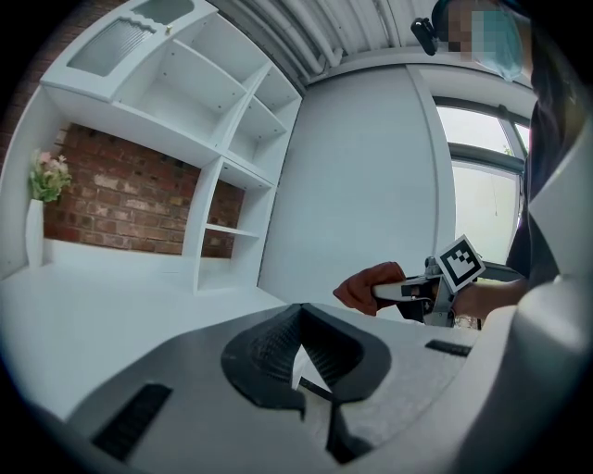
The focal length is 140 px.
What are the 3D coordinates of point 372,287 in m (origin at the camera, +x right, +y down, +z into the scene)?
(0.144, 0.100, 0.243)

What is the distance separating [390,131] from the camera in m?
0.665

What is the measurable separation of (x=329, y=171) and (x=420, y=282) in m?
0.858

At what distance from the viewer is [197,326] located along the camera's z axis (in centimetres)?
28.4

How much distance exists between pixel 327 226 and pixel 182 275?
78.7 centimetres

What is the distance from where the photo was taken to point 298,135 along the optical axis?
1.083m

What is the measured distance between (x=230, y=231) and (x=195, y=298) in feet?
0.911

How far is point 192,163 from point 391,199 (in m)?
0.989

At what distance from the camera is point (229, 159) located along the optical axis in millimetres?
450

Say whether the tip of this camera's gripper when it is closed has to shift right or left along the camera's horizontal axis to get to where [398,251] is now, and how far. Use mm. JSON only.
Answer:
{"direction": "right", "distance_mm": 485}

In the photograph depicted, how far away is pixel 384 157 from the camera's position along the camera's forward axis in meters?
0.679

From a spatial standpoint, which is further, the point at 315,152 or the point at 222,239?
the point at 315,152

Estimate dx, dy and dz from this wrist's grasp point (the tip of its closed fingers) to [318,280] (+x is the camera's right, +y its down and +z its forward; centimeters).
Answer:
(11.2, 21.2, 70.1)

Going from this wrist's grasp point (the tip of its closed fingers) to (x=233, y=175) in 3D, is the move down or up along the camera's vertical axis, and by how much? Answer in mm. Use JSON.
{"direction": "up", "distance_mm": 322}

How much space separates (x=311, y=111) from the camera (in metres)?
1.054

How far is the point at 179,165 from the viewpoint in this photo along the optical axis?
0.518 metres

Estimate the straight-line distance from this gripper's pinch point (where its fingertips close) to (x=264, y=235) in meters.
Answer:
0.576

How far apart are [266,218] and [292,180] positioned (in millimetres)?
535

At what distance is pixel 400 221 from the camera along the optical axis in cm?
60.9

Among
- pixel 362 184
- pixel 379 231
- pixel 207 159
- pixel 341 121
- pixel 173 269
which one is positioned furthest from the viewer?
pixel 341 121

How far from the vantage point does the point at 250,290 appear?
61.8 cm

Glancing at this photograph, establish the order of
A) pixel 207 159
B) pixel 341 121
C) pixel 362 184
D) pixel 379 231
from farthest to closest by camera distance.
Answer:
pixel 341 121 > pixel 362 184 > pixel 379 231 > pixel 207 159

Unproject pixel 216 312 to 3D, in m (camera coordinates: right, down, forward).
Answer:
(-0.257, 0.242, 0.372)

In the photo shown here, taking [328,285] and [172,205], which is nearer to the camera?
[172,205]

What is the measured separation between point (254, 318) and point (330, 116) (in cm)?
137.8

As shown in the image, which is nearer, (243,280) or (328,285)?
(243,280)

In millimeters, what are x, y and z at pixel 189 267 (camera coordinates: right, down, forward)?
(-416, 120, 452)
